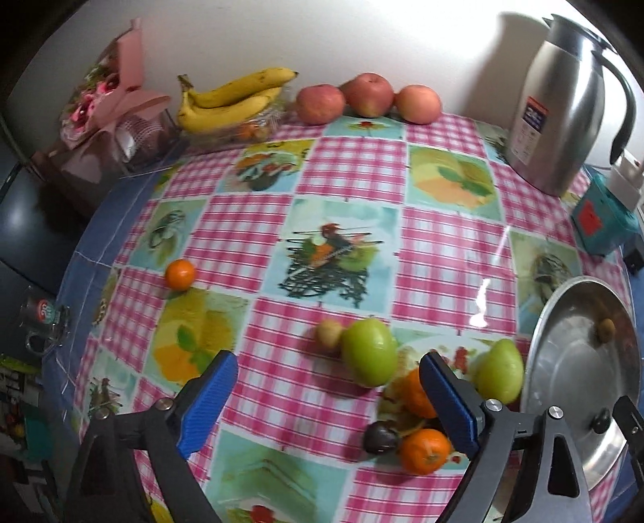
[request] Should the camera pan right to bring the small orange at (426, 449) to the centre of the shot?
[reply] yes
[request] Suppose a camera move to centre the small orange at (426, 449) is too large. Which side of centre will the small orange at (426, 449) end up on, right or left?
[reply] left
